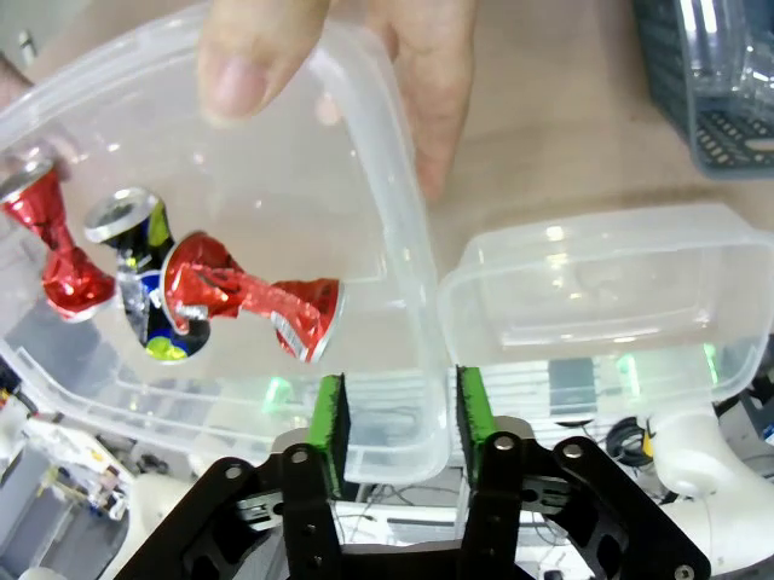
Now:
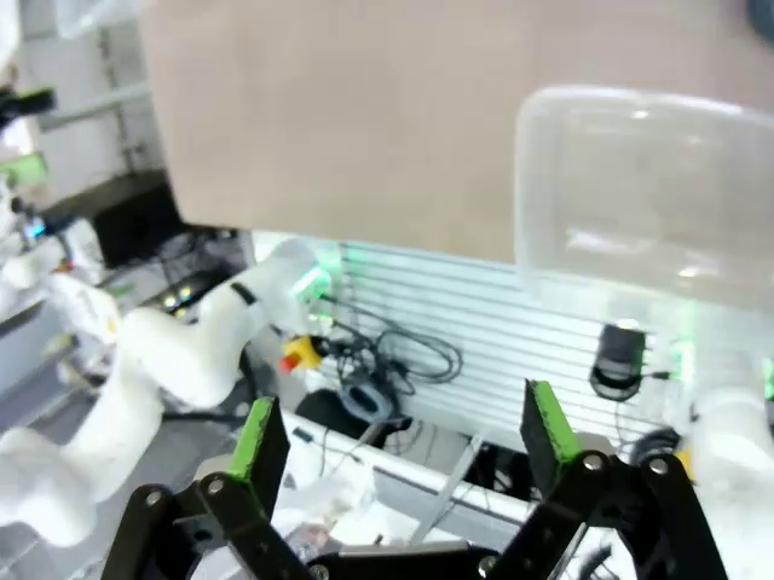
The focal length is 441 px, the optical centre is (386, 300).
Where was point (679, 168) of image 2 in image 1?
[595, 262]
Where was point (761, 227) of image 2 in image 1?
[682, 285]
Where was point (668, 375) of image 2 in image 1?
[621, 388]
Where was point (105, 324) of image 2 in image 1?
[89, 454]
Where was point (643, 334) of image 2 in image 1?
[590, 359]
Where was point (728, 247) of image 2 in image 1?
[653, 308]
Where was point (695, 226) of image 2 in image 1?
[619, 302]
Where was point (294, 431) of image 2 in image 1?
hidden
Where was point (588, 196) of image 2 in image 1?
[513, 304]
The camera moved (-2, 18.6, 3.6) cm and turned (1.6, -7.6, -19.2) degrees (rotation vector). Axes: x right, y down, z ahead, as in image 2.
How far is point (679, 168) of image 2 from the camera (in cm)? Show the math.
Same point in image 1: (595, 262)
Lens distortion: too large to triangulate
Depth: about 35.8 cm
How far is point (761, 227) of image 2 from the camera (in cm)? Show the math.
Same point in image 1: (682, 285)
Lens distortion: too large to triangulate
Depth: about 33.1 cm
